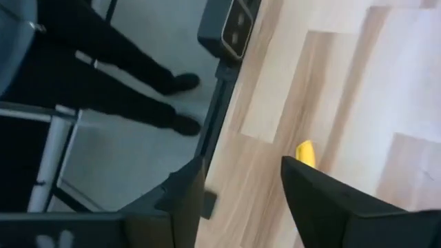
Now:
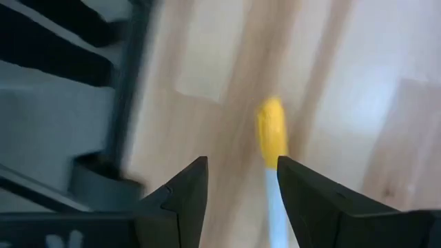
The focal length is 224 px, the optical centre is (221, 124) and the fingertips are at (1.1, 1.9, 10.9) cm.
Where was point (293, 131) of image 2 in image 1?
[320, 165]
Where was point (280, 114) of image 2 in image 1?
[311, 150]
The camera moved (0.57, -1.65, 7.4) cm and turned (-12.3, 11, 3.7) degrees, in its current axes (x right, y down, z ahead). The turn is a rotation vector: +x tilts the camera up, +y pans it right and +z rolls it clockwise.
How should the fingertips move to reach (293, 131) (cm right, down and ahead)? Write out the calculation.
In image 1: (320, 165)
Lens distortion: small
Without the rotation = (320, 165) rotated by (12.3, -11, -3.7) degrees = (272, 111)
Disparity in x = 272 - 293 = -21 px
Pixels from centre = 272 - 221 = 51 px
Depth = (focal length · move right - pixels from centre · move ahead) / disparity = (224 · 0.57 - 51 · 7.4) / (-21) = (127.68 - 377.4) / (-21) = -249.72 / (-21) = 11.9 cm
Right of the camera = (x - centre x) · depth / focal length = (293 - 221) · 11.9 / 224 = 3.8 cm
Down from the camera = (y - centre y) · depth / focal length = (131 - 124) · 11.9 / 224 = 0.4 cm
Offset = (right, down, depth) - fingertips = (3.8, 0.4, 11.9) - (1.1, 1.9, 10.9) = (2.7, -1.5, 1.0) cm
Between the fingers? maybe
